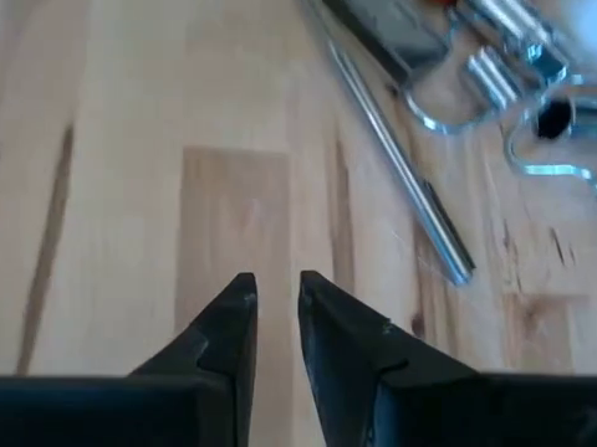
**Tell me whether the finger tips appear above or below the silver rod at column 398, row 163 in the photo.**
In the photo, the finger tips are below the silver rod at column 398, row 163.

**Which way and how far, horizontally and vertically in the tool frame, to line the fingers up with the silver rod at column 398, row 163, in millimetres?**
It's 55 mm to the right and 21 mm up in the gripper's frame.

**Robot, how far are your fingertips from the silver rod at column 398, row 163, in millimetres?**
Something like 90 mm.

